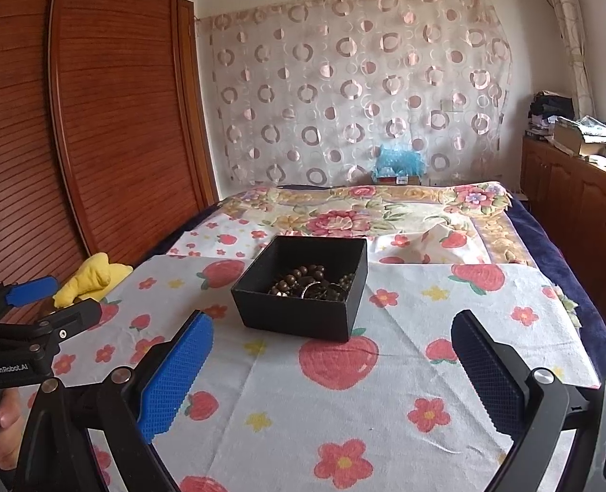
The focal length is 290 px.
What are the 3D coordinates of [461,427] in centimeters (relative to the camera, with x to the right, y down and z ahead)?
(12.4, 15.2, 18.2)

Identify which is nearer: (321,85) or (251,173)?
(321,85)

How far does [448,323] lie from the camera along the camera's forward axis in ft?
0.942

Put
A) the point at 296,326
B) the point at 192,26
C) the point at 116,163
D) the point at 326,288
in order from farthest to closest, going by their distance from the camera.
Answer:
the point at 192,26, the point at 116,163, the point at 326,288, the point at 296,326

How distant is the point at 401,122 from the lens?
188.6cm

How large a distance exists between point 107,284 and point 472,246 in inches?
37.65

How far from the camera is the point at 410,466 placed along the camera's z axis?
165 mm

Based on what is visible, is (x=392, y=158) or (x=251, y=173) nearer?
(x=392, y=158)

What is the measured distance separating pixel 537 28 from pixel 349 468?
2.558 metres

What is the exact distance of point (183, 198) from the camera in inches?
52.61

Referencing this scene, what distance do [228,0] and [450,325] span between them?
2.587 metres

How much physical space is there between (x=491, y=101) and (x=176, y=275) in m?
2.131

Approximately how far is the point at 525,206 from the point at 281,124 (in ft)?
6.235

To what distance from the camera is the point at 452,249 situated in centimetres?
71.4

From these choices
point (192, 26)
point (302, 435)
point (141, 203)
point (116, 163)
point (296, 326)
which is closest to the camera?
point (302, 435)

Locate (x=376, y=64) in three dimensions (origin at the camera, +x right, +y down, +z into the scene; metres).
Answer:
(0.483, -1.257, 1.709)

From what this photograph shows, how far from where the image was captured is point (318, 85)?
188.2cm

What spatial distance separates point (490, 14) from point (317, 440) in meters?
2.398

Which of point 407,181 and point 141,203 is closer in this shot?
point 141,203

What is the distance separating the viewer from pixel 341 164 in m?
2.131

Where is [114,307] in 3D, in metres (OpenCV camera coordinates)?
(-0.310, 0.102, 0.403)

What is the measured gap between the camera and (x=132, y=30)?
2.654 ft

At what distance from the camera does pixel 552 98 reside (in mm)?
1236
